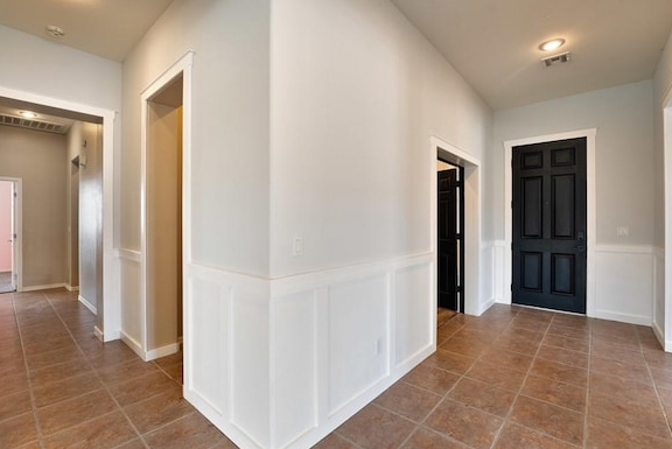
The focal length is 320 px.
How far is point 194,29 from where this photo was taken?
2.23 metres

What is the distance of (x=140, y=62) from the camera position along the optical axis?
2961mm

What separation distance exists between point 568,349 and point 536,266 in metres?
1.69

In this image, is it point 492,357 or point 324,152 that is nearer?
point 324,152

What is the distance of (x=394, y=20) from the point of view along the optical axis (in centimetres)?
256

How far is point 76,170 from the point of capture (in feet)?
19.1

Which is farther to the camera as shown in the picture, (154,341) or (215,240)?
(154,341)

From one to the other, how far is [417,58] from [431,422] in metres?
2.84

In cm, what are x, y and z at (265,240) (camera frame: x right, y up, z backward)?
(-36, -8, -163)

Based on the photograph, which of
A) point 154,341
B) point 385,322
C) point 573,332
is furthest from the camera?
point 573,332

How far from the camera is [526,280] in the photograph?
470 cm

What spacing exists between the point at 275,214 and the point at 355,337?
40.8 inches

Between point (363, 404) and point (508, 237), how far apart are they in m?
3.72

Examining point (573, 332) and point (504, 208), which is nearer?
point (573, 332)

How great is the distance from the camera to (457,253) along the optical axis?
4492 millimetres

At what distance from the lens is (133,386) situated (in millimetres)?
2413

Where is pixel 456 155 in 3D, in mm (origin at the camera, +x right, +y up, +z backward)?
(1360, 775, -3623)

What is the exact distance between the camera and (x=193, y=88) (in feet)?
7.26

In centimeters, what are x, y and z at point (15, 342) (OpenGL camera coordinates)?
(-328, -121, -325)

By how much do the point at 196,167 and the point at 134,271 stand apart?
1.58 metres

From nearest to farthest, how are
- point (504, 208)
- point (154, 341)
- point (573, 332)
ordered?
1. point (154, 341)
2. point (573, 332)
3. point (504, 208)

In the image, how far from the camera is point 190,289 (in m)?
2.21

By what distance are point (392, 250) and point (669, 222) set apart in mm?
2829
